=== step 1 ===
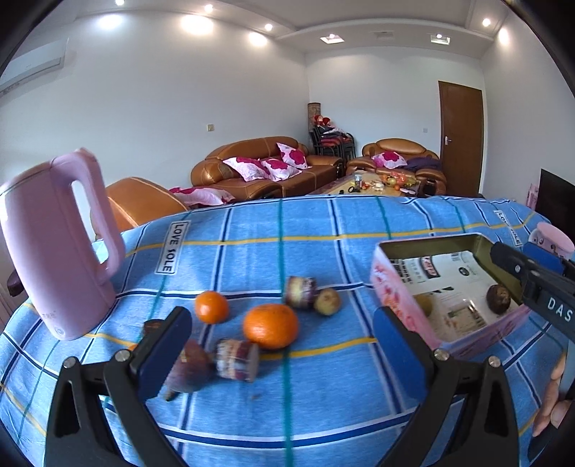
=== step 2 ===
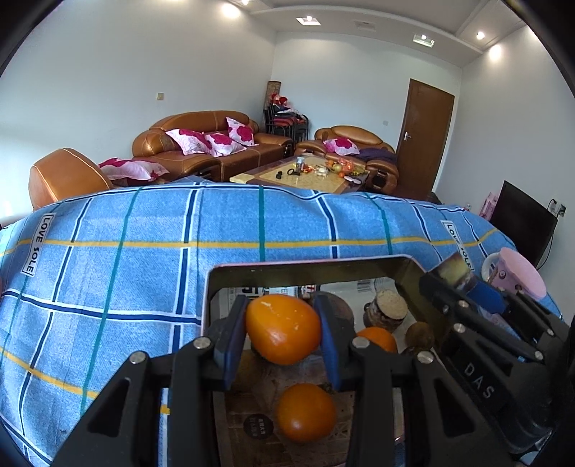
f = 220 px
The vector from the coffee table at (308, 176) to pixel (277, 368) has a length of 155.6 cm.
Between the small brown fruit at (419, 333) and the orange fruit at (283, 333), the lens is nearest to the orange fruit.
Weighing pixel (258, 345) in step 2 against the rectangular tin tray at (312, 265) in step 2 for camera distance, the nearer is pixel (258, 345) in step 2.
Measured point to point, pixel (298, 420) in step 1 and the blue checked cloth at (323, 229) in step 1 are 23.7 cm apart.
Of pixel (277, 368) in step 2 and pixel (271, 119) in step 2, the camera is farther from pixel (271, 119) in step 2.
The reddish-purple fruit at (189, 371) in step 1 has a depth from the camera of 12.5 cm.
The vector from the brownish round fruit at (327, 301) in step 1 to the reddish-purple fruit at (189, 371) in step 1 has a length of 13.7 cm.
